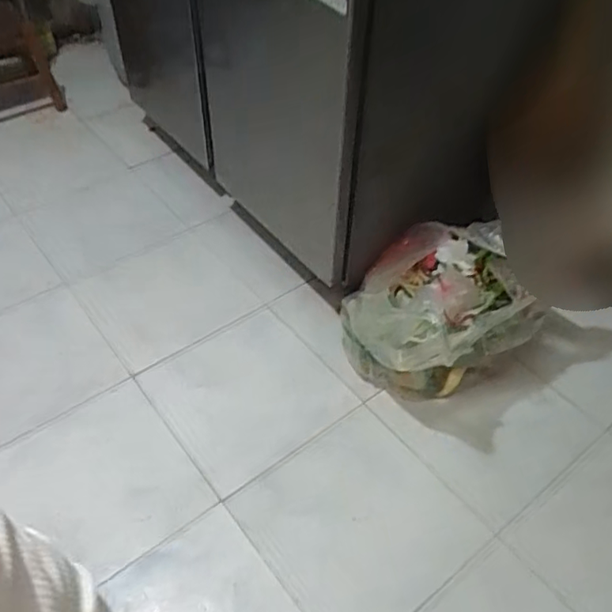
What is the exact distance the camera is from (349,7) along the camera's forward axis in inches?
41.50

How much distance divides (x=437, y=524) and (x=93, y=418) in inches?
31.13

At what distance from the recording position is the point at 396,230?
1.71 metres

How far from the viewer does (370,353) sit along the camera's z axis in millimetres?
1336

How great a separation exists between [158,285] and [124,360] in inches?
9.76

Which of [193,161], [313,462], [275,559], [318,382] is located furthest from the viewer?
[193,161]

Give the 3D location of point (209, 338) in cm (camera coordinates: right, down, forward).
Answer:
(-24.7, 8.2, 151.2)

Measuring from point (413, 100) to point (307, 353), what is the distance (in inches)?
26.22

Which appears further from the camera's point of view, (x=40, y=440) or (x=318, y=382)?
(x=318, y=382)

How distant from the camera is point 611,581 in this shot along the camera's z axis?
120.0cm

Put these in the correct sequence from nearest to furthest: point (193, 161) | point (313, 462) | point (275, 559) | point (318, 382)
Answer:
point (275, 559) → point (313, 462) → point (318, 382) → point (193, 161)

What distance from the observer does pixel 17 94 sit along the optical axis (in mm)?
2252

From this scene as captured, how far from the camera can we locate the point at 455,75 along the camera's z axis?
1372 mm

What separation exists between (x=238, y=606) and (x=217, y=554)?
4.01 inches

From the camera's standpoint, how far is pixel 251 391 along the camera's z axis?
4.661 feet

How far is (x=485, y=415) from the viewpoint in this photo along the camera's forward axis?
138.1 centimetres

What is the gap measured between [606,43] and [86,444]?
149.8 centimetres

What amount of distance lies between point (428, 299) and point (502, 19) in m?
0.64

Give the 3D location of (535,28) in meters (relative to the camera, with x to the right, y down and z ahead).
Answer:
(0.516, -0.624, 1.323)

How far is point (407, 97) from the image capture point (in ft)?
4.50

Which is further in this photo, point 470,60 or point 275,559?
point 470,60

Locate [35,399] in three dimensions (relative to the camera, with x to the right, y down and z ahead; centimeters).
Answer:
(-62.7, 21.7, 136.4)

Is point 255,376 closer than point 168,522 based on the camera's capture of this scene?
No
